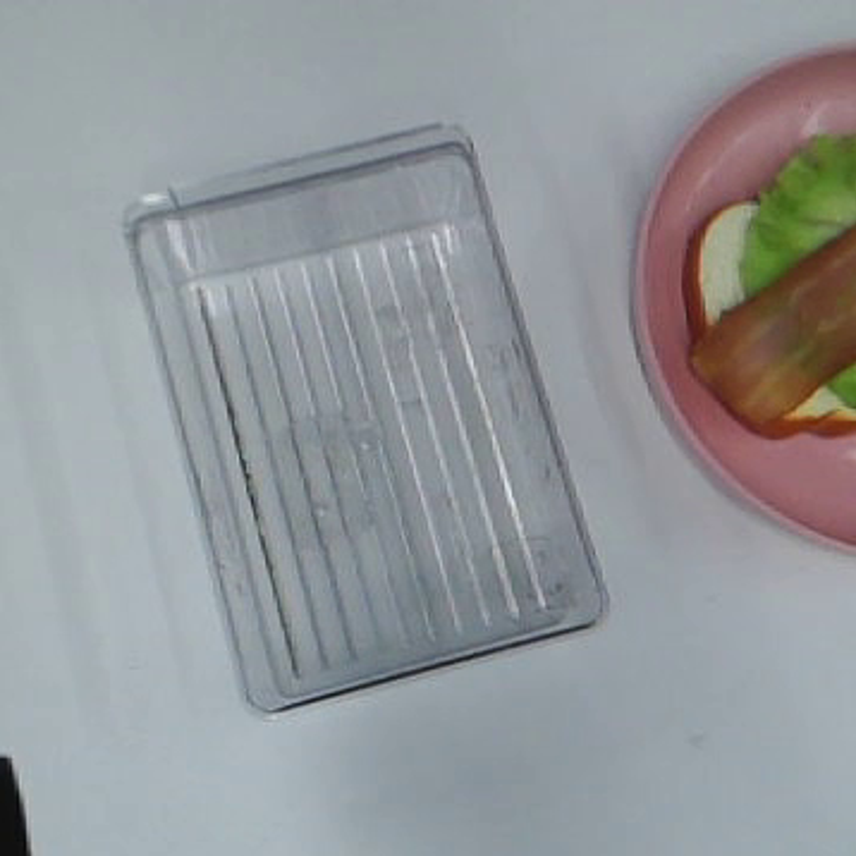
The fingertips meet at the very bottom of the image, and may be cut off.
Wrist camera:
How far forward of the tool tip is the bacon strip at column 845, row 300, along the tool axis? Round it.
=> 35 cm
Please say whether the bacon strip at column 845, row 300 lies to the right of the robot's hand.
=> yes
